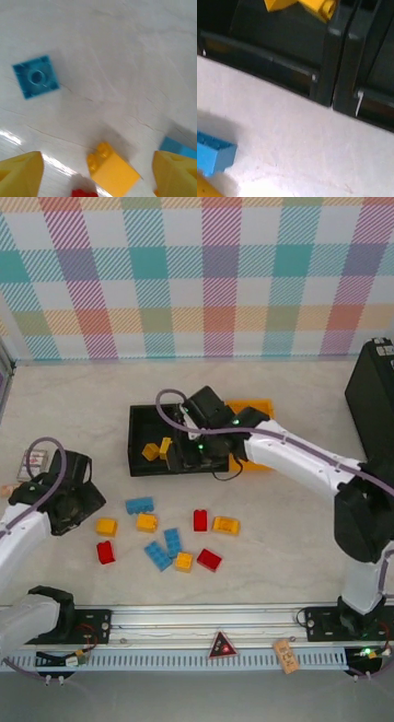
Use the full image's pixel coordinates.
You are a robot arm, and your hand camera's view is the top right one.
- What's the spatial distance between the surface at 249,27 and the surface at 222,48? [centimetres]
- ~4.4 centimeters
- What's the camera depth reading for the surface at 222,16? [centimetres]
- Estimated at 23.1 centimeters.
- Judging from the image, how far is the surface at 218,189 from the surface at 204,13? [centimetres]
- roughly 14.9 centimeters
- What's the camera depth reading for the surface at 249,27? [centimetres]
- Around 24.0 centimeters.
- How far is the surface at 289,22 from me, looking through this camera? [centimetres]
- I'd estimate 23.0 centimeters.
